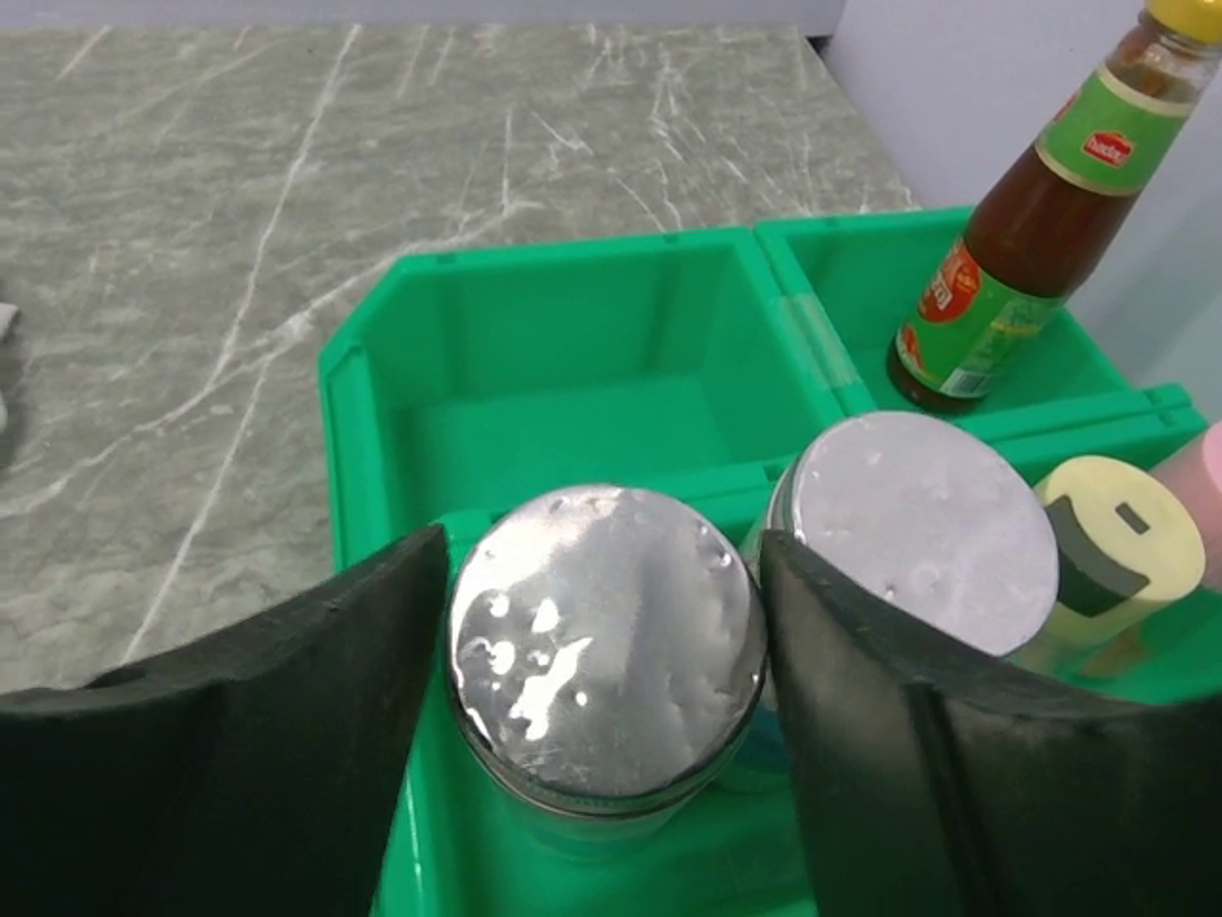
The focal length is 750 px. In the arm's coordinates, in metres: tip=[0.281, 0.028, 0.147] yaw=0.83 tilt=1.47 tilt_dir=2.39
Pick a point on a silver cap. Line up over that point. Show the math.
Silver cap: pixel (608, 640)
Going straight down, the gripper lands at: (598, 547)
Error right in the image ≈ 0.001 m
Error up in the image ≈ -0.026 m
Image right, in the arm's axes = (cos(yaw), sin(yaw)) = (cos(0.83), sin(0.83)) = (0.675, 0.738)
Image up, in the arm's axes = (-sin(yaw), cos(yaw)) = (-0.738, 0.675)
Move = error right · image right + error up · image up = 0.001 · (0.675, 0.738) + (-0.026) · (-0.738, 0.675) = (0.020, -0.017) m
Goal = tip + move = (0.281, 0.028) + (0.020, -0.017) = (0.301, 0.011) m
Length of the move = √(0.020² + (-0.017)²) = 0.026 m
Lined up before moving (within 0.02 m)? 0.026 ≥ 0.02, so no
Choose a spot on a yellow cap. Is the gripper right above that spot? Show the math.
Yellow cap: pixel (1127, 549)
Going straight down, the gripper lands at: (598, 547)
Error right in the image ≈ 0.148 m
Error up in the image ≈ 0.026 m
Image right, in the arm's axes = (cos(yaw), sin(yaw)) = (cos(0.83), sin(0.83)) = (0.675, 0.738)
Image up, in the arm's axes = (-sin(yaw), cos(yaw)) = (-0.738, 0.675)
Move = error right · image right + error up · image up = 0.148 · (0.675, 0.738) + 0.026 · (-0.738, 0.675) = (0.081, 0.127) m
Goal = tip + move = (0.281, 0.028) + (0.081, 0.127) = (0.362, 0.155) m
Length of the move = √(0.081² + 0.127²) = 0.151 m
Lined up (within 0.02 m)? 0.151 ≥ 0.02, so no
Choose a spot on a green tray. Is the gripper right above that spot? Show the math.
Green tray: pixel (573, 411)
Going straight down, the gripper lands at: (598, 547)
Error right in the image ≈ -0.006 m
Error up in the image ≈ 0.138 m
Image right, in the arm's axes = (cos(yaw), sin(yaw)) = (cos(0.83), sin(0.83)) = (0.675, 0.738)
Image up, in the arm's axes = (-sin(yaw), cos(yaw)) = (-0.738, 0.675)
Move = error right · image right + error up · image up = -0.006 · (0.675, 0.738) + 0.138 · (-0.738, 0.675) = (-0.106, 0.089) m
Goal = tip + move = (0.281, 0.028) + (-0.106, 0.089) = (0.175, 0.117) m
Length of the move = √((-0.106)² + 0.089²) = 0.138 m
Lined up (within 0.02 m)? 0.138 ≥ 0.02, so no
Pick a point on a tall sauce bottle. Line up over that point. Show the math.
Tall sauce bottle: pixel (1012, 239)
Going straight down, the gripper lands at: (598, 547)
Error right in the image ≈ 0.162 m
Error up in the image ≈ 0.165 m
Image right, in the arm's axes = (cos(yaw), sin(yaw)) = (cos(0.83), sin(0.83)) = (0.675, 0.738)
Image up, in the arm's axes = (-sin(yaw), cos(yaw)) = (-0.738, 0.675)
Move = error right · image right + error up · image up = 0.162 · (0.675, 0.738) + 0.165 · (-0.738, 0.675) = (-0.012, 0.231) m
Goal = tip + move = (0.281, 0.028) + (-0.012, 0.231) = (0.269, 0.259) m
Length of the move = √((-0.012)² + 0.231²) = 0.231 m
Lined up before moving (within 0.02 m)? 0.231 ≥ 0.02, so no
